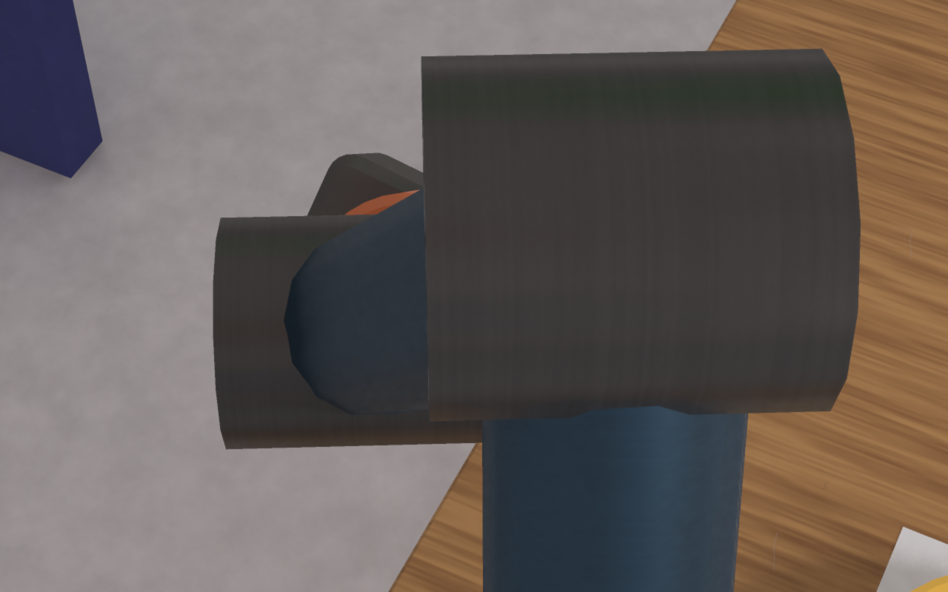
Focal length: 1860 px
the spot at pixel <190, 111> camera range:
223 cm
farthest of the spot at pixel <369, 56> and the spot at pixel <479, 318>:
the spot at pixel <369, 56>
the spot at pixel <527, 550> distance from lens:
30 cm
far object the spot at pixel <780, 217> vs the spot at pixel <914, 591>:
the spot at pixel <914, 591>
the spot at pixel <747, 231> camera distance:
26 cm
